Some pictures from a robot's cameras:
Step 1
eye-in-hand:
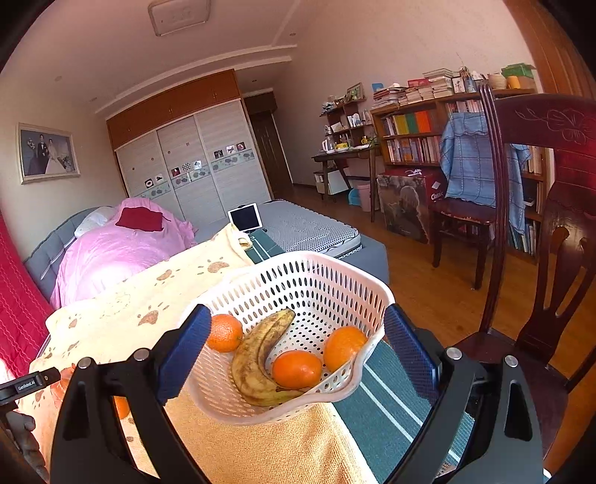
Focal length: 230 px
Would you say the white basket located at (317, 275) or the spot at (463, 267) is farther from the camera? The spot at (463, 267)
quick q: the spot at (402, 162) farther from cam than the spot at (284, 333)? Yep
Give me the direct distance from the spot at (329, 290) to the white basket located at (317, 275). 0.8 inches
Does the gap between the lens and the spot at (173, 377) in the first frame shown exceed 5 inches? Nope
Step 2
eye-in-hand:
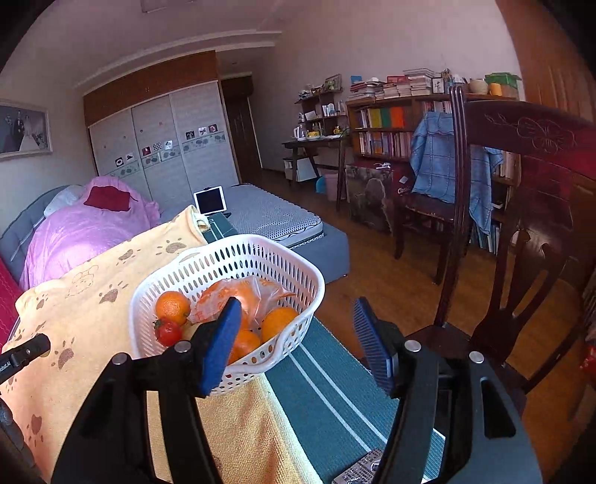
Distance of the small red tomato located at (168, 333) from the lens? 7.0 inches
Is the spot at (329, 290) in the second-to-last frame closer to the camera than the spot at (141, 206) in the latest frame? Yep
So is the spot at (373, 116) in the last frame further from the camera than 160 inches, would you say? Nope
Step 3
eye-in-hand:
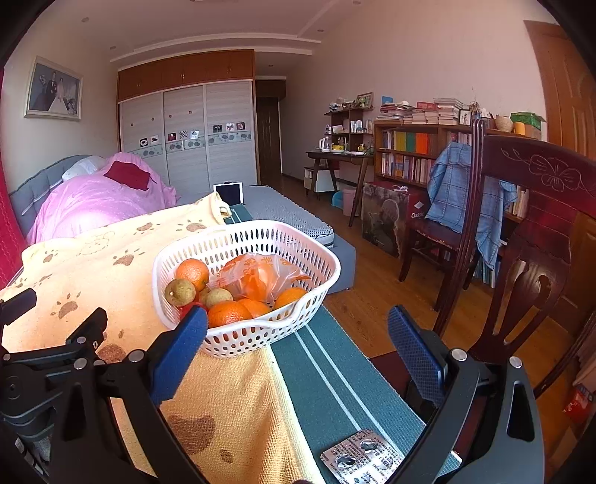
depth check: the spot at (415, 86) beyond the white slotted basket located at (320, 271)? Yep
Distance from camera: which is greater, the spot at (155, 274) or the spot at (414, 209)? The spot at (414, 209)
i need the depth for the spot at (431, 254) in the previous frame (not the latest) 56.3 inches
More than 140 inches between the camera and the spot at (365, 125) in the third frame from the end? Nope
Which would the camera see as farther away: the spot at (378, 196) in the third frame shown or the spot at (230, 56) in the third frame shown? The spot at (230, 56) in the third frame shown
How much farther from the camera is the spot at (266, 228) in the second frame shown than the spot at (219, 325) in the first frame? 40.9 inches
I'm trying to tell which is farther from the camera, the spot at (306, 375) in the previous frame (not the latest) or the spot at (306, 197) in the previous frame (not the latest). The spot at (306, 197) in the previous frame (not the latest)
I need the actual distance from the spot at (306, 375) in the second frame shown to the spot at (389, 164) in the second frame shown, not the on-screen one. 71.5 inches
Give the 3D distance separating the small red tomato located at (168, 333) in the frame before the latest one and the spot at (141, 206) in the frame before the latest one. 82.1 inches
